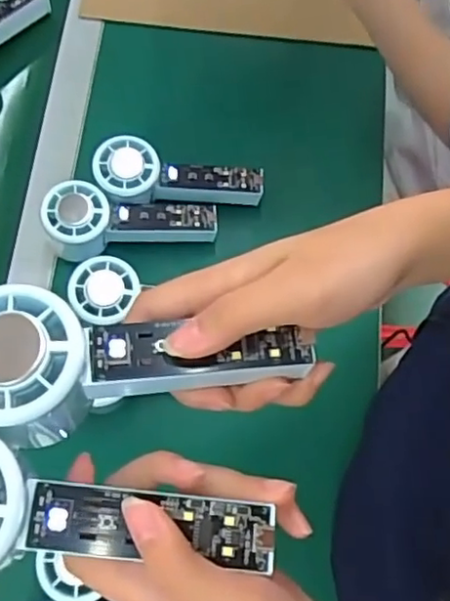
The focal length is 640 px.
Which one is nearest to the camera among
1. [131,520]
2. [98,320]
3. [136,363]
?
[131,520]

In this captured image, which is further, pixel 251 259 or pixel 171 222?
pixel 171 222

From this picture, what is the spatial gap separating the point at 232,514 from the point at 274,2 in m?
0.60

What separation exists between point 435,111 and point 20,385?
469mm

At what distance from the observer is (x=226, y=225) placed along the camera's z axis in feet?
2.01

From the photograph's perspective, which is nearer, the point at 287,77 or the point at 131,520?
the point at 131,520

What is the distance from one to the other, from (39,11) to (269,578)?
59.5 centimetres

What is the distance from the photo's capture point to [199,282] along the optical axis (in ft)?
0.93

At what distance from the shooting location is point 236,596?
9.34 inches

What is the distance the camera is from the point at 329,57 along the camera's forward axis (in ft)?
2.21

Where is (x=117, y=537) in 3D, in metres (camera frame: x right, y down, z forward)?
(-0.042, 0.091, 0.249)

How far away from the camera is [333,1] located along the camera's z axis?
26.46 inches

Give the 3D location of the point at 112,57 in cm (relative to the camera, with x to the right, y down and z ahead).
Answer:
(-12.5, -26.9, 69.2)

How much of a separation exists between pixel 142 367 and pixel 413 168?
21.98 inches

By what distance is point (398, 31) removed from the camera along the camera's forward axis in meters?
0.54

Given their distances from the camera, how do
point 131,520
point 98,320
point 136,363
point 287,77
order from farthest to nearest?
1. point 287,77
2. point 98,320
3. point 136,363
4. point 131,520

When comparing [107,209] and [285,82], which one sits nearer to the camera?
[107,209]

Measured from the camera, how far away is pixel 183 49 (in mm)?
676

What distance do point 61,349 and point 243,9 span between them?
56.9cm

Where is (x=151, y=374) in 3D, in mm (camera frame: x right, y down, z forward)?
(-31, 31, 271)

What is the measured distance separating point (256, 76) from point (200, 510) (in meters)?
0.56

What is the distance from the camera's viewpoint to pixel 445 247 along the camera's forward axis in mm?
289

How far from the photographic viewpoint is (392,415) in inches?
18.60
